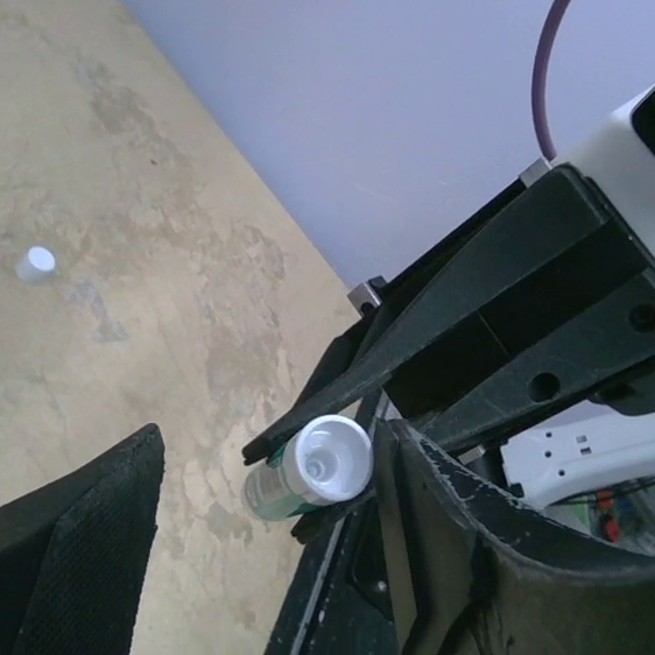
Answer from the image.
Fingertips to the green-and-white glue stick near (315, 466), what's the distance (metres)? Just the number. 0.013
